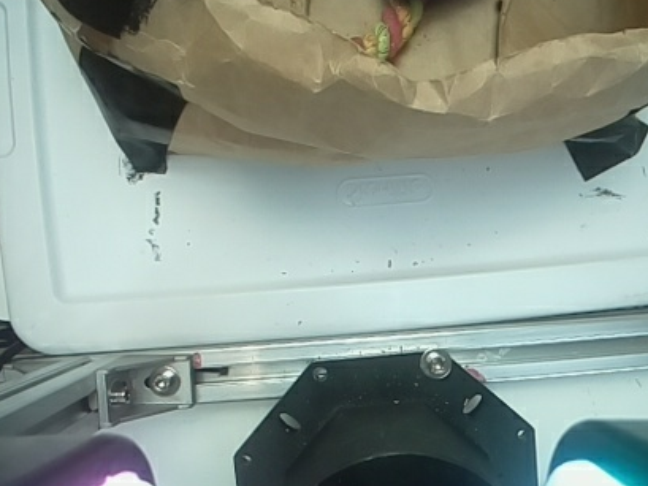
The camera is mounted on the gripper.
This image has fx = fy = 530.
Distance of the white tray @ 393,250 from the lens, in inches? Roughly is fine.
11 inches, roughly.

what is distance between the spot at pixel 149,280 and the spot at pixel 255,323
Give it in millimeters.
~64 millimeters

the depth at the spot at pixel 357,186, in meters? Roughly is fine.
0.29 meters or so.

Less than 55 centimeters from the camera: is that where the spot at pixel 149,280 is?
yes

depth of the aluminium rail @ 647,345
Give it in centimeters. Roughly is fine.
About 27 centimeters.

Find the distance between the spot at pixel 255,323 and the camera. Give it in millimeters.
288 millimeters or so.

